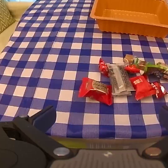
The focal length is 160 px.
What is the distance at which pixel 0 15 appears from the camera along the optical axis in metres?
1.082

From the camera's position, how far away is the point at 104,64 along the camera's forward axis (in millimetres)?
353

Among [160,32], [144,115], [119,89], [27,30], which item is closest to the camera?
[144,115]

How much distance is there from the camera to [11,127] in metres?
0.085

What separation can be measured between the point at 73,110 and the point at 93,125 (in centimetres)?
5.3

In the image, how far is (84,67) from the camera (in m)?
0.378

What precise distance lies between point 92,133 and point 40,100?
0.131m

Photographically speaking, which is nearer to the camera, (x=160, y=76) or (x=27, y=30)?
(x=160, y=76)

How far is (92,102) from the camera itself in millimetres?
317

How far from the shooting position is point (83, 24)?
503 mm

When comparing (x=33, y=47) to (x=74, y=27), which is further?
(x=74, y=27)

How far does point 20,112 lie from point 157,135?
0.271 meters

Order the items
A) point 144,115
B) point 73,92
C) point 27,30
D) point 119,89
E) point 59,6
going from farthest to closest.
point 59,6 → point 27,30 → point 73,92 → point 119,89 → point 144,115

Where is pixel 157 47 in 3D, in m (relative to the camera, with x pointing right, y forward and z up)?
(0.217, 0.418, 0.108)

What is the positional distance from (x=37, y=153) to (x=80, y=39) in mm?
420

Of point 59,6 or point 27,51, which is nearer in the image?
point 27,51

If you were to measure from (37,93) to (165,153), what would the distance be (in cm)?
31.1

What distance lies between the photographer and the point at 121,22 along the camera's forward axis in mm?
416

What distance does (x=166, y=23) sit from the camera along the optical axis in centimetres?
45.0

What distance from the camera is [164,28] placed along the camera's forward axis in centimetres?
40.0

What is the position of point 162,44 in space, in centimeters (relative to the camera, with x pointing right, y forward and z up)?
(23.9, 42.4, 11.8)

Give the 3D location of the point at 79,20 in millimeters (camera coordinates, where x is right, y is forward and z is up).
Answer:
(-21, 521, 225)

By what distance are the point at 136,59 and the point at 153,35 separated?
143mm
